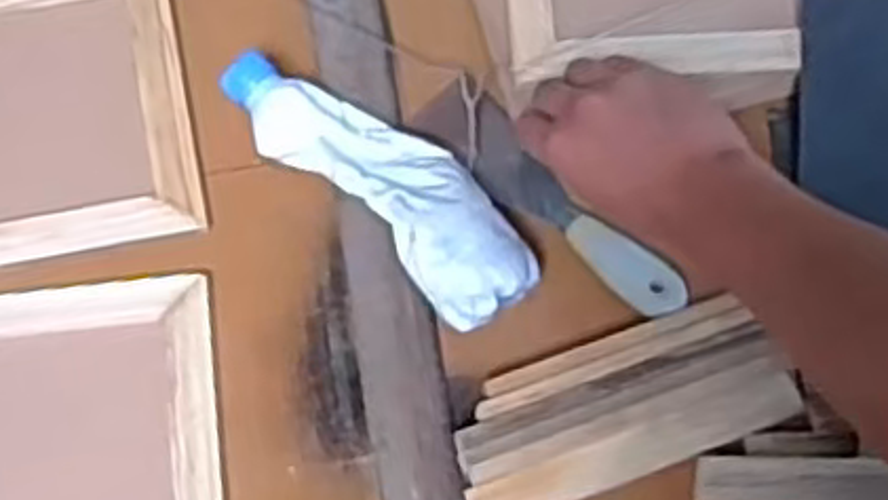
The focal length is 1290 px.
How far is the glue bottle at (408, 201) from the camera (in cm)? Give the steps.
Edges: (244, 52), (519, 304)
Real size across the view: about 22.8 cm
Size in the image = sqrt((519 - 244)^2 + (304 - 52)^2) = 373 px
Depth = focal length * real size / size in the image = 1290 * 22.8 / 373 = 78.9 cm
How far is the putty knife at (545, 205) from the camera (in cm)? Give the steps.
Edges: (439, 96), (666, 316)
Real size across the view: about 19.6 cm
Size in the image = sqrt((666 - 439)^2 + (316 - 96)^2) = 316 px
Depth = focal length * real size / size in the image = 1290 * 19.6 / 316 = 80.0 cm
